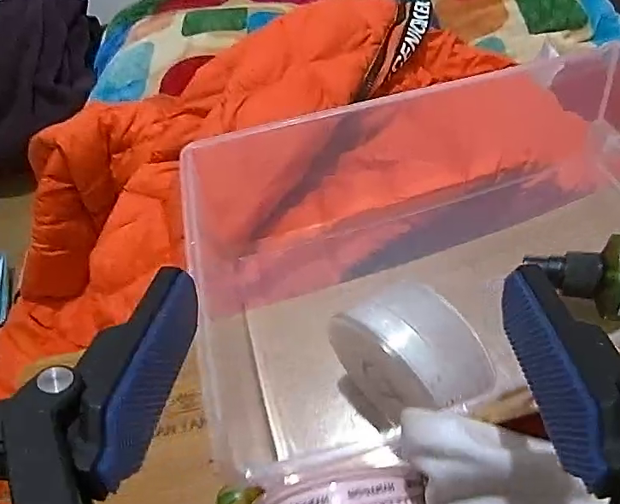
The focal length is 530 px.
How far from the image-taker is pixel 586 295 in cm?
21.6

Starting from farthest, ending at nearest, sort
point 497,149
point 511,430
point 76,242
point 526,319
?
point 76,242, point 497,149, point 511,430, point 526,319

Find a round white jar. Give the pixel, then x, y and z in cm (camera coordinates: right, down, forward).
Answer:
(412, 346), at (3.4, 3.3, 17.4)

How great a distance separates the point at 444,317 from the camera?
0.182m

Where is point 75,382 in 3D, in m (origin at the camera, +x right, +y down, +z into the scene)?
(-0.037, 0.022, 0.076)

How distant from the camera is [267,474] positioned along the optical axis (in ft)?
0.486

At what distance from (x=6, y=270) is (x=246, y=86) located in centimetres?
55.3

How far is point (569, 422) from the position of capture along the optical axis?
2.90 inches

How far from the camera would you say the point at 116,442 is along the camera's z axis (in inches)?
2.78

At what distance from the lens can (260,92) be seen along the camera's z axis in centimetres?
33.3

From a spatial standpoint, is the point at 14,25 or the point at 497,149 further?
the point at 14,25

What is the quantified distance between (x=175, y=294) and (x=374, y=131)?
0.589 feet

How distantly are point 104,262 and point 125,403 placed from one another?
0.278 metres

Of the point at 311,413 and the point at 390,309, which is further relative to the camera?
the point at 311,413

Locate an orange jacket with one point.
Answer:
(198, 132)

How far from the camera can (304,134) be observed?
0.249 metres

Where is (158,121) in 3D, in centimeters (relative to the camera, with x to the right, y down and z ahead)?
(-12.1, -9.8, 39.2)

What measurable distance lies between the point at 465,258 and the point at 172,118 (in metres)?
0.239

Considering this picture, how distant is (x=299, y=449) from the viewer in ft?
0.713
